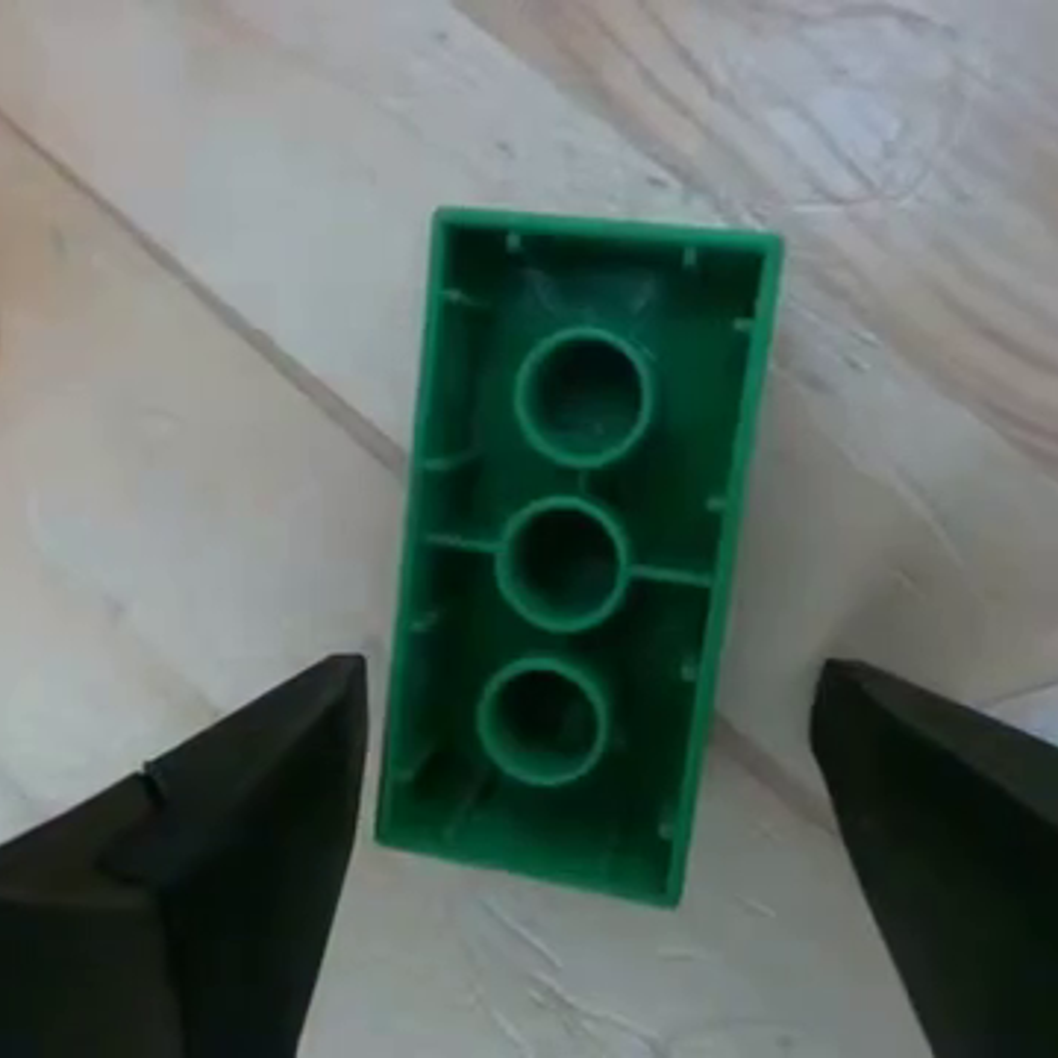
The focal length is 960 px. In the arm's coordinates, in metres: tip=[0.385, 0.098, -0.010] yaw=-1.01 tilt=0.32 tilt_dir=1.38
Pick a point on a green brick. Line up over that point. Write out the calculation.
Green brick: at (577, 545)
Where the gripper would land: (602, 695)
Gap right in the image ≈ -0.001 m
Gap up in the image ≈ 0.019 m
Image right, in the arm's axes = (cos(yaw), sin(yaw)) = (cos(-1.01), sin(-1.01)) = (0.532, -0.847)
Image up, in the arm's axes = (-sin(yaw), cos(yaw)) = (0.847, 0.532)
Move = gap right * image right + gap up * image up = -0.001 * (0.532, -0.847) + 0.019 * (0.847, 0.532) = (0.016, 0.011) m
New position = tip + move = (0.385, 0.098) + (0.016, 0.011) = (0.401, 0.109) m
Distance to move = sqrt(0.016^2 + 0.011^2) = 0.019 m
Lined up before the move (within 0.02 m)? 0.019 < 0.02, so yes
